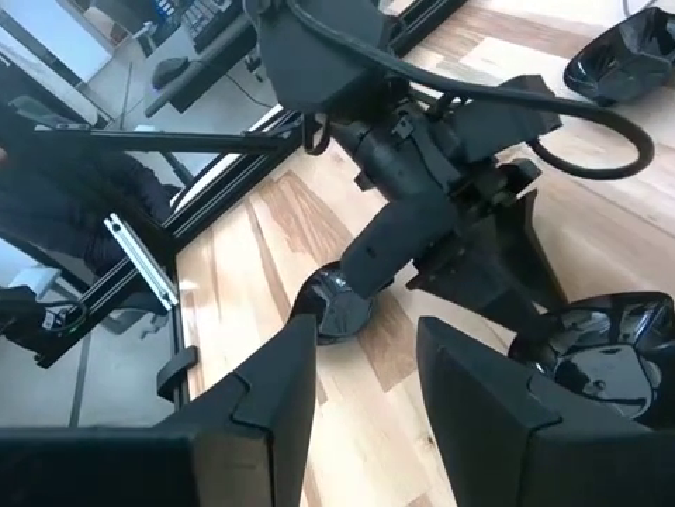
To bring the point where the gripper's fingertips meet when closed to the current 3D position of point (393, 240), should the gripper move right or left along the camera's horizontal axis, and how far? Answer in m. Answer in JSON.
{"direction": "right", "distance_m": 0.023}

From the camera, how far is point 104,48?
12.843ft

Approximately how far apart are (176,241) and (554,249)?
0.505m

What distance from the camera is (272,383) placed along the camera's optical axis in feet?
0.233

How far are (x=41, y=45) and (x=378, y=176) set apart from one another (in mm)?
4497

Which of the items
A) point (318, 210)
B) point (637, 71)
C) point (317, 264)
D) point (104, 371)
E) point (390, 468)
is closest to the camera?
point (390, 468)

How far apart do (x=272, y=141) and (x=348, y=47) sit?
15.94 inches

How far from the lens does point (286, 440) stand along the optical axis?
0.070 metres

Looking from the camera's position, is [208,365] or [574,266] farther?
[208,365]

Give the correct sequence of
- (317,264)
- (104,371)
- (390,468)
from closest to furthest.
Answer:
(390,468)
(317,264)
(104,371)

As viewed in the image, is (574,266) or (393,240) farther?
(574,266)

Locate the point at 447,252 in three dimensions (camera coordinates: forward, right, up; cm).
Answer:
(25.6, 6.1, 0.0)

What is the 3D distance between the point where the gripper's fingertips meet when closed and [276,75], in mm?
173

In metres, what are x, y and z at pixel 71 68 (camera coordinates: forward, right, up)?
(3.819, -2.273, 1.578)

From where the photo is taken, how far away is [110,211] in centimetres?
60.0

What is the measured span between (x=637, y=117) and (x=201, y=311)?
46.2 centimetres

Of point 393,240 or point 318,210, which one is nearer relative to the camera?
point 393,240

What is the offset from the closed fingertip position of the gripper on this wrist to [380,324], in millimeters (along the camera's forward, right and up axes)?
(265, 27, -39)

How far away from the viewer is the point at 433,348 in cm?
9.3

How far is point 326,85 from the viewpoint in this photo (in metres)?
0.235

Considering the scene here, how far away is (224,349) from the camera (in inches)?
18.64

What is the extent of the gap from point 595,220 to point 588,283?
0.161 feet

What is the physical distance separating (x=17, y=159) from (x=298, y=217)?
35.5cm

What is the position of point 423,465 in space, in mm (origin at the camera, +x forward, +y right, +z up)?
(295, 55, -136)

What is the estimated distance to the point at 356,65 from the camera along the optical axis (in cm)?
23.1

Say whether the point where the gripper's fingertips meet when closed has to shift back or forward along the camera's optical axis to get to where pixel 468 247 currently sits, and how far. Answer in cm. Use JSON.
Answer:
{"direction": "forward", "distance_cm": 14.5}

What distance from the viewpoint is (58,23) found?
3692 millimetres
